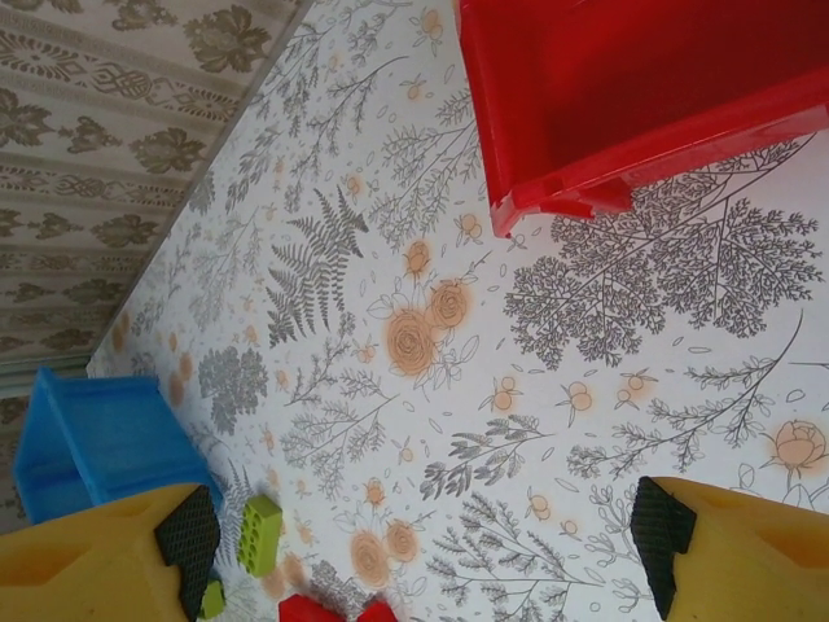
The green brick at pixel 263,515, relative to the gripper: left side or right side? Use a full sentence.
The lateral correction needed for the green brick at pixel 263,515 is to the left.
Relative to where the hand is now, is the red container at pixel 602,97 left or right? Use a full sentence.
The side of the gripper that the red container at pixel 602,97 is on is the right.
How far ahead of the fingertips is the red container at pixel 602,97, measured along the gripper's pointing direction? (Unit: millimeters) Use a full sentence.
To be level with the red container at pixel 602,97, the gripper must still advance 199 mm.
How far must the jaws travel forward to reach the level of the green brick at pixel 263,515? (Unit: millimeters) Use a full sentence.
Depth-wise, along the approach, the green brick at pixel 263,515 lies in front of the fingers by 253 mm.
